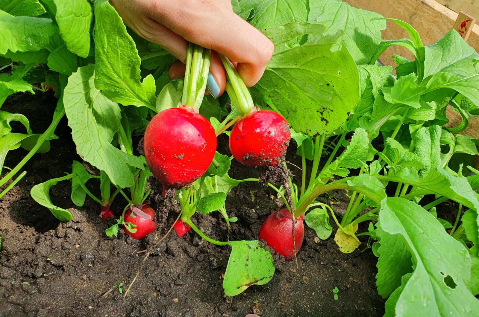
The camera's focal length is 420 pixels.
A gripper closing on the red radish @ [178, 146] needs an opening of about 0.040 meters.
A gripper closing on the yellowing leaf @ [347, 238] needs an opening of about 0.019 meters.
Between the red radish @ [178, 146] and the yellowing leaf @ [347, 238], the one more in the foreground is the red radish.
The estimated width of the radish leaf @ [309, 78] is 0.061 meters.
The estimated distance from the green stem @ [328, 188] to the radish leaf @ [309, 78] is 0.078 meters.
